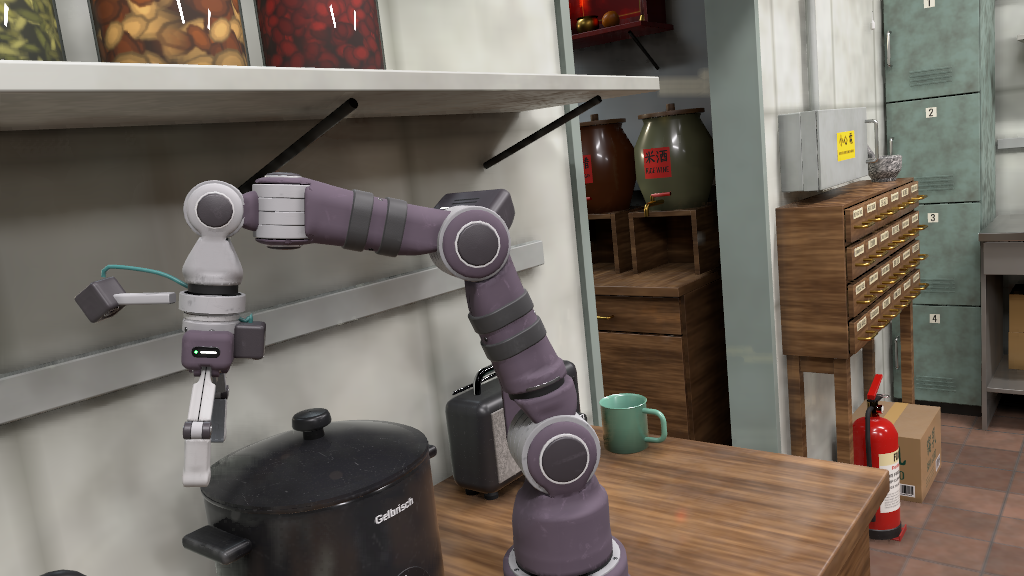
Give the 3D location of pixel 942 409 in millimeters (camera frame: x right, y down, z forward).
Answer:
(1955, 552, 3569)

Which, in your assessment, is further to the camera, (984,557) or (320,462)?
(984,557)

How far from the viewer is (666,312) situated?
2.770 metres

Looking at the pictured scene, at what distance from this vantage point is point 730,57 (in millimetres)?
2298

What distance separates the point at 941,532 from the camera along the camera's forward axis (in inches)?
100.92

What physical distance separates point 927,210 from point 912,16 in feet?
2.686

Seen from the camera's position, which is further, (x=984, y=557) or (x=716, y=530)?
(x=984, y=557)

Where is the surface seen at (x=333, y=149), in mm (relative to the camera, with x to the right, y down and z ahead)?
(-246, -191, 1085)

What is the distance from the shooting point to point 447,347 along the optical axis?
1274 mm

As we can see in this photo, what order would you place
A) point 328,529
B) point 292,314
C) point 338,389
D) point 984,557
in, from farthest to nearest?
point 984,557
point 338,389
point 292,314
point 328,529

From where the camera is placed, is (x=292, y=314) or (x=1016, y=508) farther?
(x=1016, y=508)

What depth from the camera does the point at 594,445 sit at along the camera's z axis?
654 mm

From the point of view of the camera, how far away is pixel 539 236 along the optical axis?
1.465 metres

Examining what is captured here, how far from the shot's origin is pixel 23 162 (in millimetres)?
783

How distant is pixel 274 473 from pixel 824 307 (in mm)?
1990

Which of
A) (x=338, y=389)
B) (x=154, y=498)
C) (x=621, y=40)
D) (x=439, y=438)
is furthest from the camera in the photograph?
(x=621, y=40)

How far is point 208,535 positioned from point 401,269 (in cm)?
50.6

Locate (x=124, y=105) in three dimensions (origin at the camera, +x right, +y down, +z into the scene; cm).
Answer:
(-32.8, -15.4, 66.4)

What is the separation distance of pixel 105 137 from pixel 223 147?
0.459ft

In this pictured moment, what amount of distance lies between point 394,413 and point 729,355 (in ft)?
5.123

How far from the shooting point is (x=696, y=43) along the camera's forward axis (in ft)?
10.184

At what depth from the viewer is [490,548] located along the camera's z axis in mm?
1030

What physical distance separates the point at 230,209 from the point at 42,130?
0.383m
